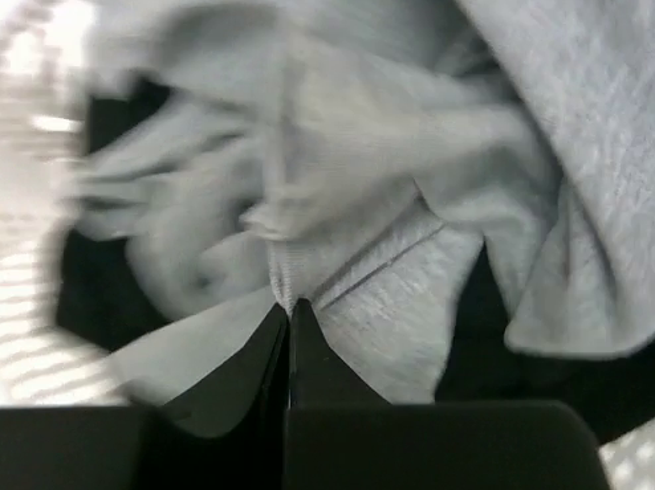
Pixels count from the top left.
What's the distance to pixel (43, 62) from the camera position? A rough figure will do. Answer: 250mm
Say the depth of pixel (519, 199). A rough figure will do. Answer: 150mm
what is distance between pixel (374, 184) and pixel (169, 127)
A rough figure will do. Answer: 92mm
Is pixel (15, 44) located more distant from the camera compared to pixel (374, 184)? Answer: Yep
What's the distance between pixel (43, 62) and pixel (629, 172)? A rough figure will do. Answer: 257mm
